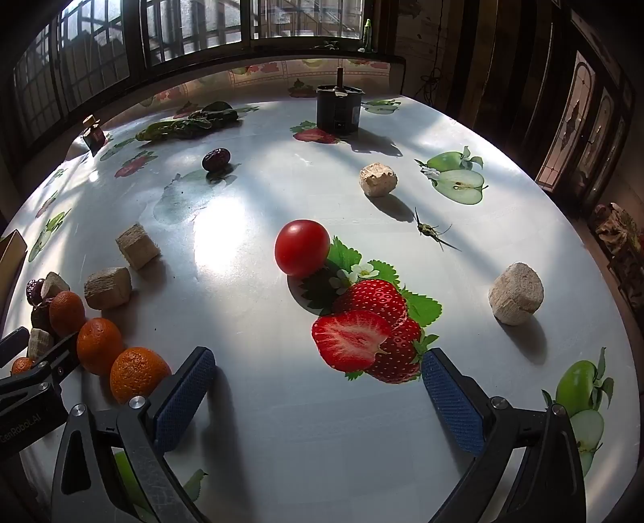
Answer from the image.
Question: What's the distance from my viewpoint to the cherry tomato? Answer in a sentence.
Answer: Its depth is about 12.4 centimeters.

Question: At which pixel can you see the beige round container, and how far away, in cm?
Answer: The camera can't see the beige round container from here.

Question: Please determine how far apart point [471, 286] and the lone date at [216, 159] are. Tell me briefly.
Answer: 24.5 centimeters or so.

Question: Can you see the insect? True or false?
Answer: true

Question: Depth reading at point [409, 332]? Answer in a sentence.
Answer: Its depth is about 12.1 centimeters.

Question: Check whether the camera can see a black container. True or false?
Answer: true

